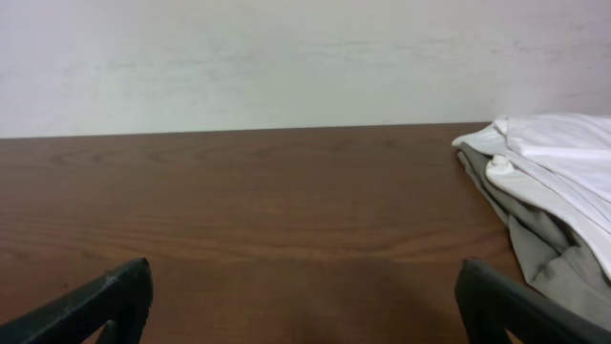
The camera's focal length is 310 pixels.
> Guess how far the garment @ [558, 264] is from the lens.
25.9 centimeters.
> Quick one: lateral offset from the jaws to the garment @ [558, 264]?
21.6 centimeters right.
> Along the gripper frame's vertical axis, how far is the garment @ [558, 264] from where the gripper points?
10.8 centimeters down.
